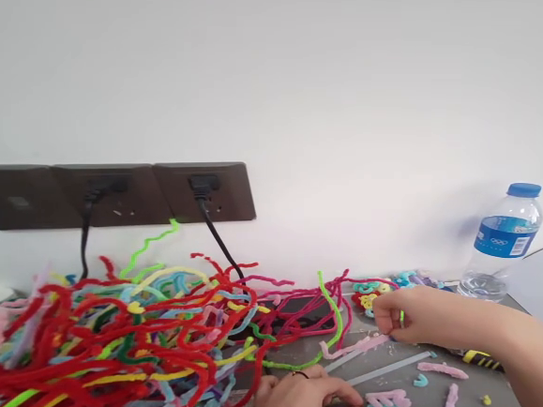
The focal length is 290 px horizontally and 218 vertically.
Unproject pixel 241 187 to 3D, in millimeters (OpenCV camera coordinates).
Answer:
(-26, -19, 323)

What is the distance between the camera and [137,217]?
35.1 cm

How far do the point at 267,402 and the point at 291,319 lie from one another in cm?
12.1

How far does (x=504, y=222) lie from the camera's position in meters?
0.293

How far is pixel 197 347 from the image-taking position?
0.718 feet

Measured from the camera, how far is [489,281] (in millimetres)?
367

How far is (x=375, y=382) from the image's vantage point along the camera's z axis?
0.827 ft

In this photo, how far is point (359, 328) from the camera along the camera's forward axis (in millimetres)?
333

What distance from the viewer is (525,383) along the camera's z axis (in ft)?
0.420

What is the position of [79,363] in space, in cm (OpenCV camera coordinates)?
(-12.6, 14.3, 20.4)

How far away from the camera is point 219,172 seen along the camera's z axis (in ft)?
1.037

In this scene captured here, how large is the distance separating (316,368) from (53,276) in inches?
11.34

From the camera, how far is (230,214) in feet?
1.133

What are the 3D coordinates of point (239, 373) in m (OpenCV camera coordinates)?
(-0.036, 0.236, 0.283)
